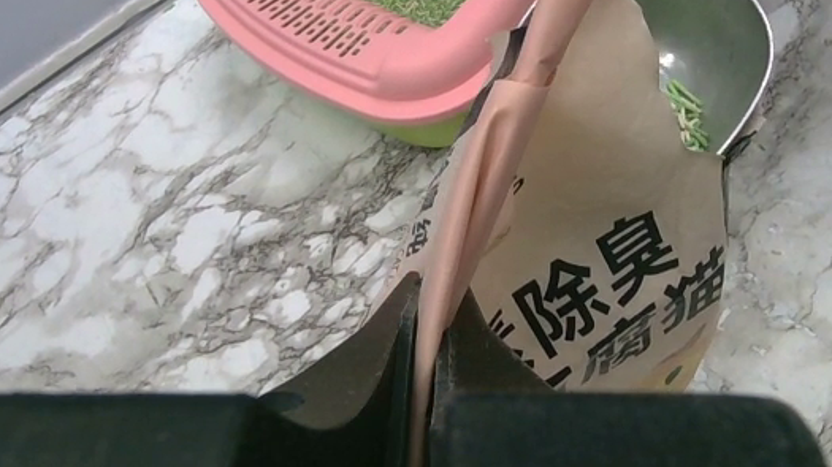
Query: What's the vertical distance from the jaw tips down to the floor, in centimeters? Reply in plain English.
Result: The tips are 22.8 centimeters up.
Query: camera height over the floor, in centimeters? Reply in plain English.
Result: The camera is at 36.5 centimeters.
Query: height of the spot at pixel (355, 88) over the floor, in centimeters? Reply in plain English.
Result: It's 8.6 centimeters up.
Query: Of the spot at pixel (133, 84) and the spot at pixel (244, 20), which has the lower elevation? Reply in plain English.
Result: It's the spot at pixel (133, 84).
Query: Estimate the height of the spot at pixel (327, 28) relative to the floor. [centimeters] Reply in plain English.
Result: Its height is 9.1 centimeters.
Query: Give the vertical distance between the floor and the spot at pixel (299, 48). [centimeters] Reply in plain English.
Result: Its height is 9.2 centimeters.
